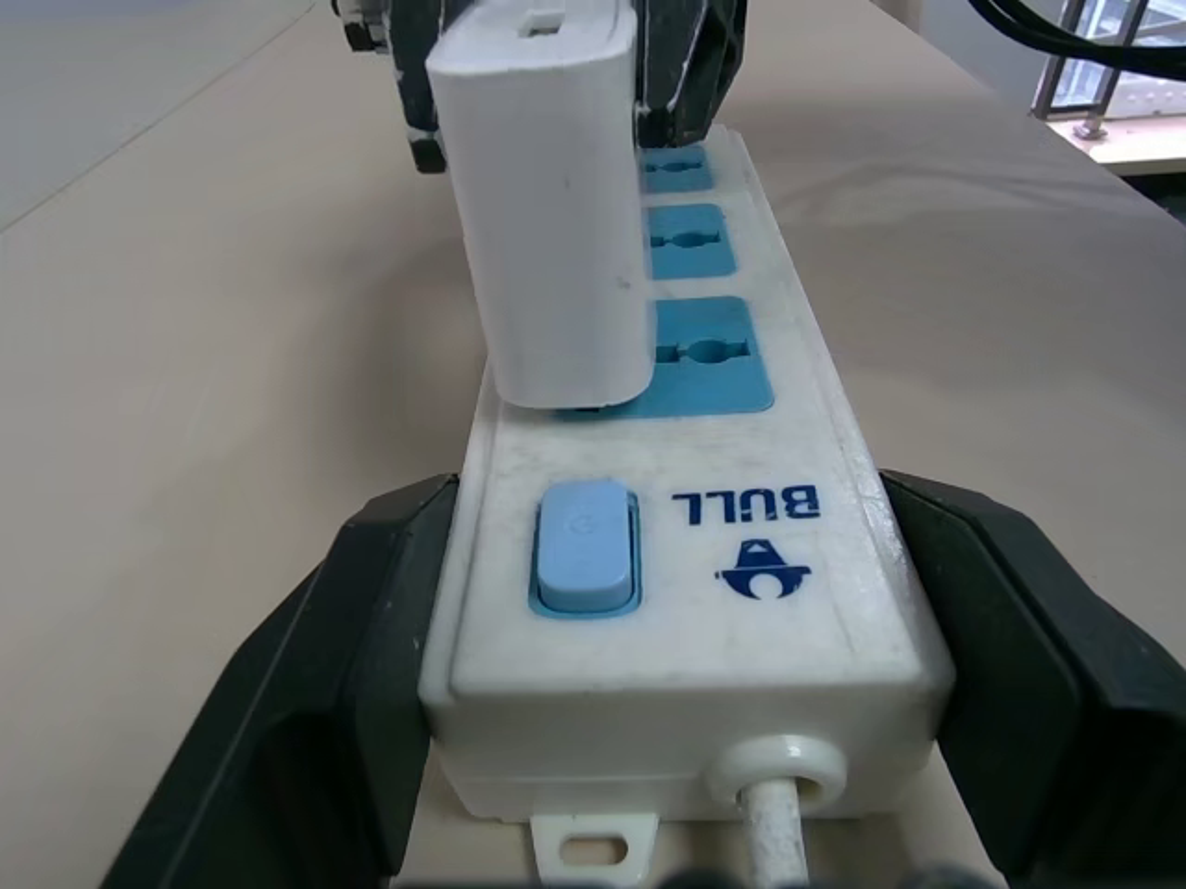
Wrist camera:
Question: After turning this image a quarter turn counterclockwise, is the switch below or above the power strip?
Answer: Below

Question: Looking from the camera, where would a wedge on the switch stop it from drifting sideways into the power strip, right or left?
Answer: Right

